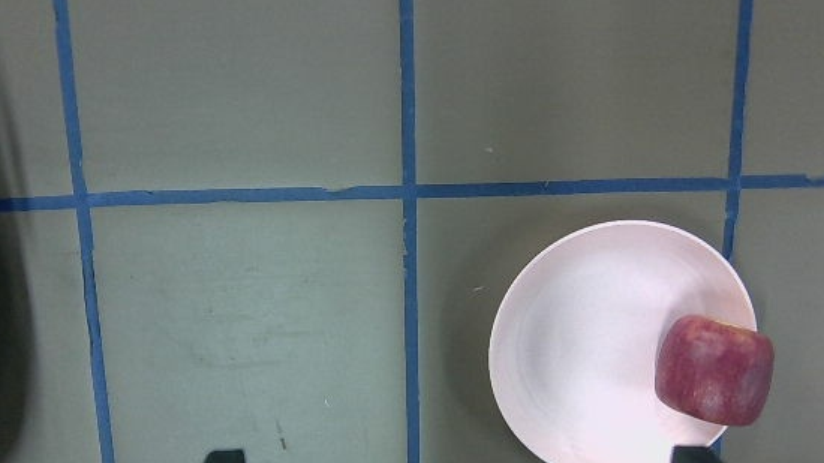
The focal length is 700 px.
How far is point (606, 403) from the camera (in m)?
0.546
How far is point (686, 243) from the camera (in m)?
0.506
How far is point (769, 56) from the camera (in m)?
0.502
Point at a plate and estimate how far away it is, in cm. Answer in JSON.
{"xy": [585, 316], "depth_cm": 53.1}
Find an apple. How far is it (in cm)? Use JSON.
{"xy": [715, 364], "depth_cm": 46.9}
